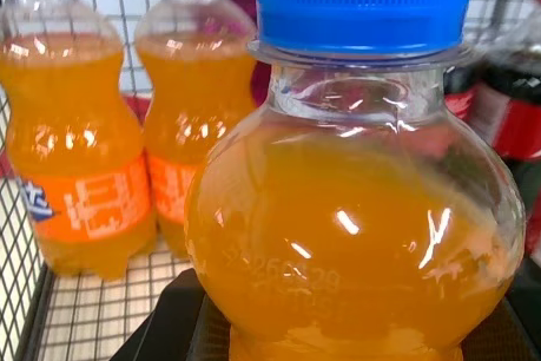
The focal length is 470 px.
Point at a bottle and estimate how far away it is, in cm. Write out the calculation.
Location: (350, 337)
Endpoints: (186, 230), (522, 230)
Apparent size = 522 − 186 = 336 px
Real size ≈ 5.3 cm
Distance = focal length × real size / apparent size = 470 × 5.3 / 336 = 7.4 cm
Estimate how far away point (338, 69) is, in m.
0.063
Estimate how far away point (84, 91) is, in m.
0.213
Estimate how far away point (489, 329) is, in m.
0.080
